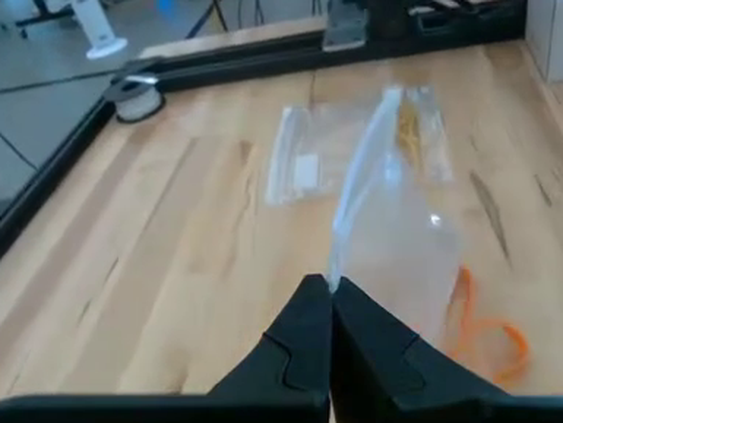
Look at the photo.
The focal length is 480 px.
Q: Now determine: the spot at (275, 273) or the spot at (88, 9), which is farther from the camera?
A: the spot at (88, 9)
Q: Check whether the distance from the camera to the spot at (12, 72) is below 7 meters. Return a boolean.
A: true
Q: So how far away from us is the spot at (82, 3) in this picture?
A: approx. 3.11 meters
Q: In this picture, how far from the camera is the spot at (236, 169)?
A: approx. 0.46 meters
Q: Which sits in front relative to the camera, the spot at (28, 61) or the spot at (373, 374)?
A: the spot at (373, 374)
